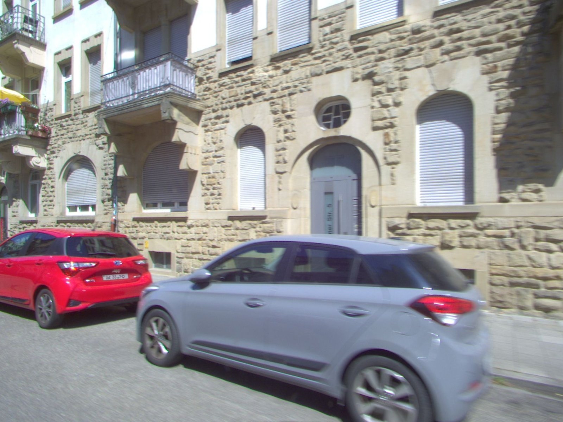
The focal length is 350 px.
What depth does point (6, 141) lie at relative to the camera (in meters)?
13.4

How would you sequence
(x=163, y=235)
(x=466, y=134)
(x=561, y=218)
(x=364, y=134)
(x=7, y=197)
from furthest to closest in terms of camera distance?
(x=7, y=197), (x=163, y=235), (x=364, y=134), (x=466, y=134), (x=561, y=218)

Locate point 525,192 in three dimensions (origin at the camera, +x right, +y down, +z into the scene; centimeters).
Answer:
(400, -30, 560)

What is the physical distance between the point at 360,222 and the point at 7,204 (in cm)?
1661

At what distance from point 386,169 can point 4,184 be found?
17315 mm

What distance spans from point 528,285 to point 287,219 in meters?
4.66

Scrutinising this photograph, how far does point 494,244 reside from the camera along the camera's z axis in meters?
5.77

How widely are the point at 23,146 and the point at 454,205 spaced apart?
1454 centimetres

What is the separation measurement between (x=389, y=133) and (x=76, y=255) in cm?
586

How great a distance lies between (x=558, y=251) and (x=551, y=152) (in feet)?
4.97

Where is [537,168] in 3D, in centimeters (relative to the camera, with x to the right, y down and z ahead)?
(414, -66, 551)

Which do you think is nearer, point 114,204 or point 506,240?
point 506,240

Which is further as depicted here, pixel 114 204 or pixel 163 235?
pixel 114 204

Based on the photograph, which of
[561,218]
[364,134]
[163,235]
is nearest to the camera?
[561,218]

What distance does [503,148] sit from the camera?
577 cm

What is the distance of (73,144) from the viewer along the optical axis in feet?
41.8

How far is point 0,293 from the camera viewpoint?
19.9 ft

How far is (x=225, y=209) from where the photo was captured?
8.91 m

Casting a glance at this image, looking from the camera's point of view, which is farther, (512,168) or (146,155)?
(146,155)

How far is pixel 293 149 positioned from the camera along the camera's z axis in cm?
791

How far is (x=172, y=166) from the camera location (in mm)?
10295

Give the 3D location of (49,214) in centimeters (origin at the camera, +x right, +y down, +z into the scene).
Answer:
(-895, 14, 1351)

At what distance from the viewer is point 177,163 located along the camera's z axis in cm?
1019
